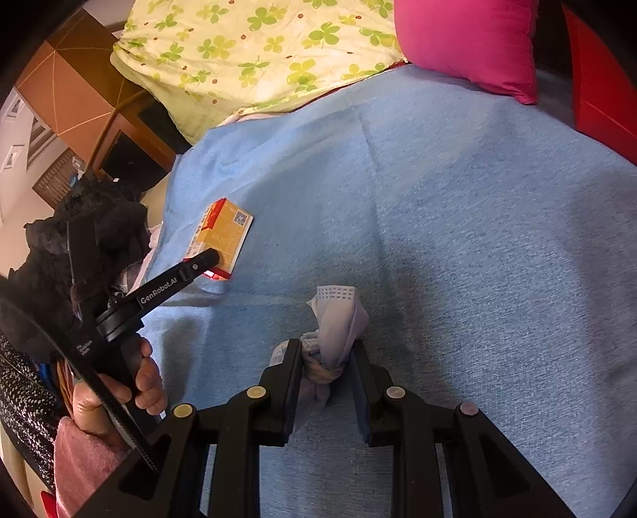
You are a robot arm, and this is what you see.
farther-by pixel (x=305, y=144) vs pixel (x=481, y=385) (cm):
22.5
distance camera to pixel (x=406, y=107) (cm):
23.9
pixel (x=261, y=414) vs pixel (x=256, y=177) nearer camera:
pixel (x=261, y=414)
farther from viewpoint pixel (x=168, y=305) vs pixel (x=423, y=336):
pixel (x=168, y=305)
